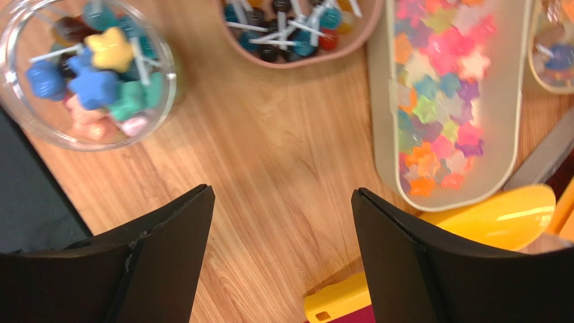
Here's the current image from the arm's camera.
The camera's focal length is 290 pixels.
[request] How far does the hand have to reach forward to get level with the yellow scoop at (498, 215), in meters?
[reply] 0.033 meters
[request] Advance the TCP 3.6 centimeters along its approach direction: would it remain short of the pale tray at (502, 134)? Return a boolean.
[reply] true
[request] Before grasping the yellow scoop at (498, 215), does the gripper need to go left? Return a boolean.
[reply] false
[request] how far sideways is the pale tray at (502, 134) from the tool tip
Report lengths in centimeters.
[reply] 17.7 centimeters to the right
